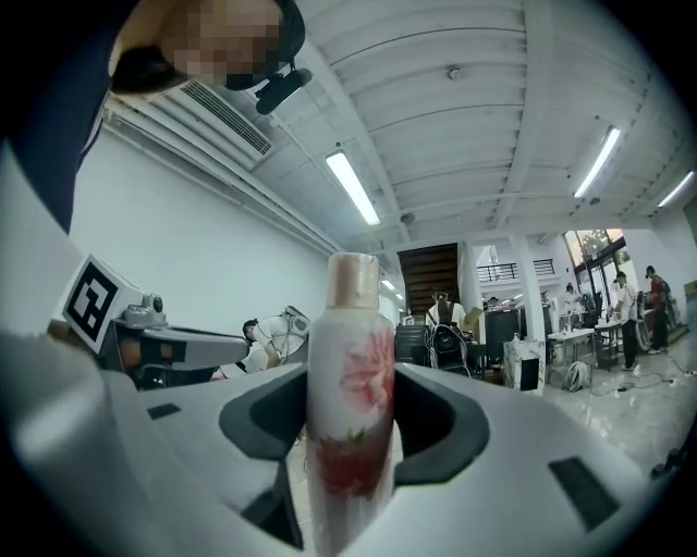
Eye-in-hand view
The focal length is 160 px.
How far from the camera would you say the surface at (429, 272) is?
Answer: 3.774 meters
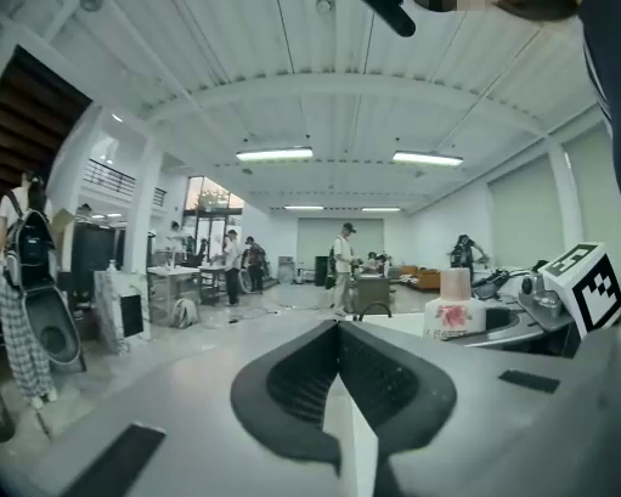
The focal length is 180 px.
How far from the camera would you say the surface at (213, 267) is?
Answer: 3.753 meters
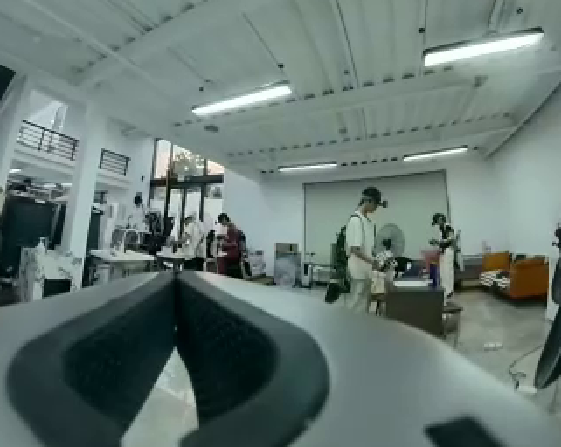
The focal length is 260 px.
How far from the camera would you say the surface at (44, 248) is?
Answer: 1.833 meters
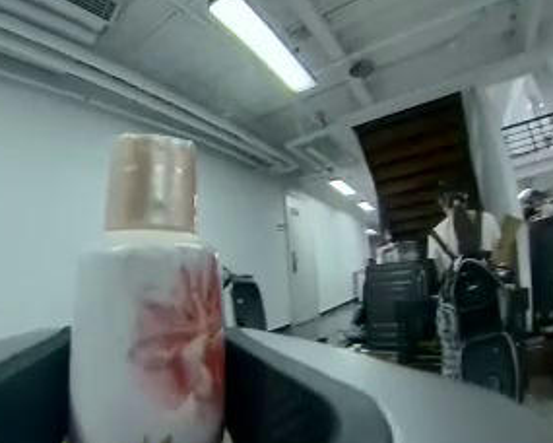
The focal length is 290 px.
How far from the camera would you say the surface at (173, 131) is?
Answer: 2.738 meters
